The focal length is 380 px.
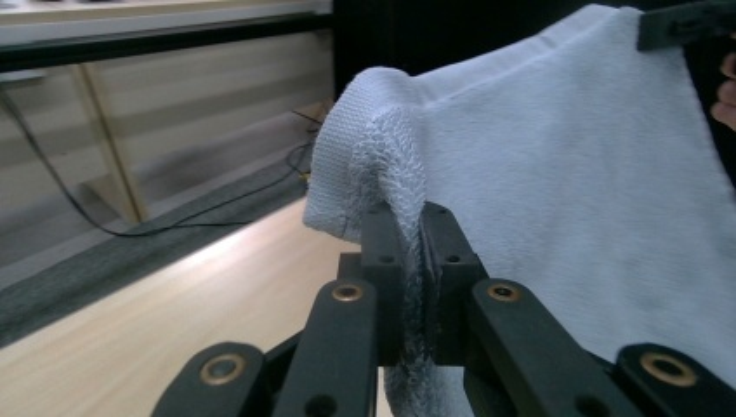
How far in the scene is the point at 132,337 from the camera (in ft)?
1.110

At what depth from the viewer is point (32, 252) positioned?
127.2 centimetres

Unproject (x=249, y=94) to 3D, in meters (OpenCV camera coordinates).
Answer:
(-0.507, -0.489, 1.622)

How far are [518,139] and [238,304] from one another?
307mm

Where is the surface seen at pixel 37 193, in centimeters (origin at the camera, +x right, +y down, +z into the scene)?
(-101.5, -4.3, 114.9)

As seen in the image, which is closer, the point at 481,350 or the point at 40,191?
the point at 481,350

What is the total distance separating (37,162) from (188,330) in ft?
3.762

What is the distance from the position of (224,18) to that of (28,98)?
585 mm

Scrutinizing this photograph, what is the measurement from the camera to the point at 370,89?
158mm

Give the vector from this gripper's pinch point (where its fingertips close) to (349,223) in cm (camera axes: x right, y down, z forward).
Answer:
(-1.7, -0.1, 2.1)

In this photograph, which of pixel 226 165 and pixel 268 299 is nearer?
pixel 268 299

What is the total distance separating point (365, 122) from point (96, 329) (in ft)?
1.163

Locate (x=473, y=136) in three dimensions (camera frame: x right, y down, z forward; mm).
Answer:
(51, -34, 180)

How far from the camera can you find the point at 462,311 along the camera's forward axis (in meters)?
0.079

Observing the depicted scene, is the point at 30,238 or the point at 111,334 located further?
the point at 30,238

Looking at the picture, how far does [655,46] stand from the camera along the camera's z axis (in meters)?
0.237

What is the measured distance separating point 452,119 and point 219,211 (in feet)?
5.043

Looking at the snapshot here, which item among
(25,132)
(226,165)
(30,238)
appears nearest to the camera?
(25,132)

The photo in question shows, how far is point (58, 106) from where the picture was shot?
3.596 ft

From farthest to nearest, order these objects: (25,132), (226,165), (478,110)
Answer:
(226,165)
(25,132)
(478,110)

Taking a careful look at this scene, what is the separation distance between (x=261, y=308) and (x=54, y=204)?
156.6 centimetres

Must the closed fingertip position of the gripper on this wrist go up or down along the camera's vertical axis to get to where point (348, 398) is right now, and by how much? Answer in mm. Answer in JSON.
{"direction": "down", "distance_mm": 18}

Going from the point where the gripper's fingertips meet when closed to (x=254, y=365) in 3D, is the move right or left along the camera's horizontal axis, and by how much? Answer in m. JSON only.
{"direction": "left", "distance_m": 0.028}

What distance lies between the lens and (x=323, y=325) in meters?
0.063

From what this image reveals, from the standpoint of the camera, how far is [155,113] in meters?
1.332

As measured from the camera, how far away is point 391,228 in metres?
0.097

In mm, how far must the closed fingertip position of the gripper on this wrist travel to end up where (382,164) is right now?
24
